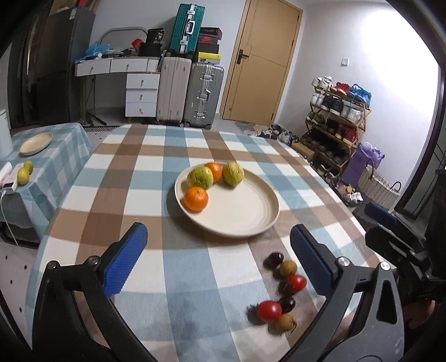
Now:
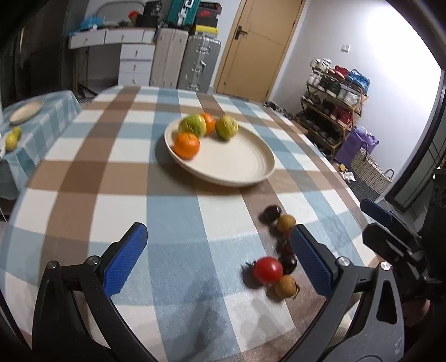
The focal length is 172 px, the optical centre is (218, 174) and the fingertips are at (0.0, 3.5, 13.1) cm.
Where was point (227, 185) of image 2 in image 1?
[234, 237]
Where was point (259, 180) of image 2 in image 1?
[263, 230]
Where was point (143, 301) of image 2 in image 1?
[165, 338]
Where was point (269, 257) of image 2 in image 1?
[271, 300]
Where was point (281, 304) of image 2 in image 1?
[281, 336]
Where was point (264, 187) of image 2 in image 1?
[269, 232]
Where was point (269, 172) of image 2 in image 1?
[274, 218]
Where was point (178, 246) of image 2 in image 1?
[192, 294]
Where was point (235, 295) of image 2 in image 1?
[241, 331]
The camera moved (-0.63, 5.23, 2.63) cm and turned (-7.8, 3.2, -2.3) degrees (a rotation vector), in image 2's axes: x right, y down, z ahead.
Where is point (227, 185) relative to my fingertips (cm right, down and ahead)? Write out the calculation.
Same point in image 1: (234, 237)
Lens distortion: too large to triangulate
Depth ≈ 26.4 cm
Right of the camera = (x − centre x) × depth ÷ focal length = (227 − 218) × 26.4 ÷ 172 = 1.4 cm
Down from the camera = (y − centre y) × depth ÷ focal length = (185 − 174) × 26.4 ÷ 172 = 1.7 cm
From the fingertips = (right, down, depth) − fingertips = (1.4, 1.7, 26.4) − (0.0, 3.5, 13.1) = (1.4, -1.8, 13.3) cm
Is that point where the fingertips would close? no
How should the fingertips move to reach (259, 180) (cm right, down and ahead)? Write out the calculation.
Same point in image 1: (263, 230)
Lens distortion: too large to triangulate
Depth ≈ 27.3 cm
Right of the camera = (x − centre x) × depth ÷ focal length = (259 − 218) × 27.3 ÷ 172 = 6.5 cm
Down from the camera = (y − centre y) × depth ÷ focal length = (180 − 174) × 27.3 ÷ 172 = 1.0 cm
From the fingertips = (right, down, depth) − fingertips = (6.5, 1.0, 27.3) − (0.0, 3.5, 13.1) = (6.5, -2.5, 14.2) cm
Is that point where the fingertips would close? no
